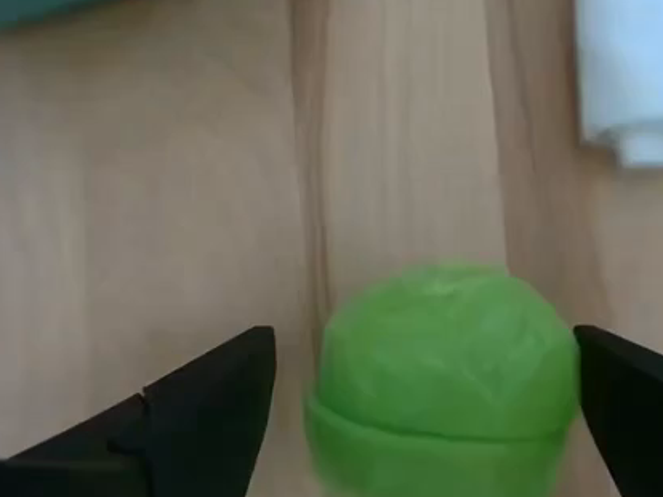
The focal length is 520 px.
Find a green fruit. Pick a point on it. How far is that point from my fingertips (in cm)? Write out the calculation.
Where the fingertips would meet: at (428, 354), depth ≈ 11.0 cm
Green fruit: at (441, 393), depth ≈ 8.8 cm
Forward = object depth - fingertip depth = 8.8 - 11.0 = -2.2 cm
Right of the fingertips ≈ 0.0 cm
Down from the fingertips ≈ 0.3 cm
Straight-line distance = √(forward² + right² + down²) = √((-2.2)² + 0.0² + 0.3²) = 2.2 cm
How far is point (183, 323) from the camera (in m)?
0.11
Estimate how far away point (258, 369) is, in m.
0.10
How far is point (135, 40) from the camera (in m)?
0.11
